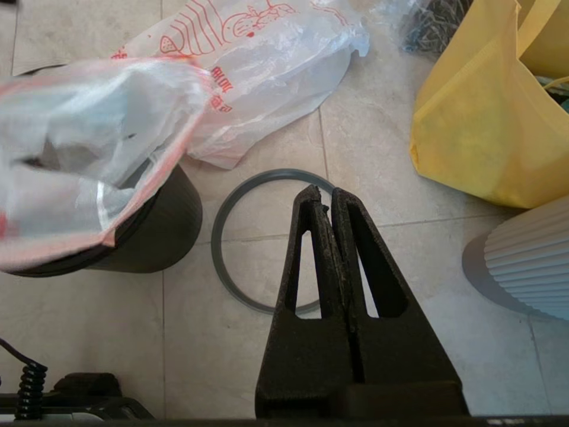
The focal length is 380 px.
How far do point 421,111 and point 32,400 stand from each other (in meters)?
0.650

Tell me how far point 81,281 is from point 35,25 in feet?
1.878

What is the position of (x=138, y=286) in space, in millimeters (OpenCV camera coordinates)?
(-251, 126, 665)

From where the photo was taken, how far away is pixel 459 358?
1.974 ft

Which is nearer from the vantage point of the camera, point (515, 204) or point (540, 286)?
point (540, 286)

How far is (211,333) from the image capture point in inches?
25.15

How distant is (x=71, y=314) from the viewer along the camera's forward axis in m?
0.661

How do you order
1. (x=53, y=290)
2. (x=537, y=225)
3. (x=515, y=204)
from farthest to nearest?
(x=53, y=290) > (x=515, y=204) > (x=537, y=225)

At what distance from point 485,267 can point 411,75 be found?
0.398 meters

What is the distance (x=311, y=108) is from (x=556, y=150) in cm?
43.1

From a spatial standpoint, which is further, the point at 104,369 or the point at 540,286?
the point at 104,369

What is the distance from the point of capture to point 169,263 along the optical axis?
63.7 cm

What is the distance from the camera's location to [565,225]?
0.400 metres

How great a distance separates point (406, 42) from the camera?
0.745m

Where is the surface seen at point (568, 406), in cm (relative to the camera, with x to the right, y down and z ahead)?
(44.3, 30.1, 57.1)

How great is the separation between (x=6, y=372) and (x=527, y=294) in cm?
81.3

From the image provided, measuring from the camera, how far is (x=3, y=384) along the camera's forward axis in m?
0.635

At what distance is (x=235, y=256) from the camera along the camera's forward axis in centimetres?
66.8

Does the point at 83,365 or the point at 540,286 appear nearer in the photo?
the point at 540,286

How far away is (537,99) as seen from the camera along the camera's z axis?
361 millimetres

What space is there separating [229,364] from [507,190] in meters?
0.512

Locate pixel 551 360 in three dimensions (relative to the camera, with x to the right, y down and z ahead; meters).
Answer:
(0.429, 0.237, 0.590)

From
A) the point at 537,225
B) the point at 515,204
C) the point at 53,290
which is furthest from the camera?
the point at 53,290
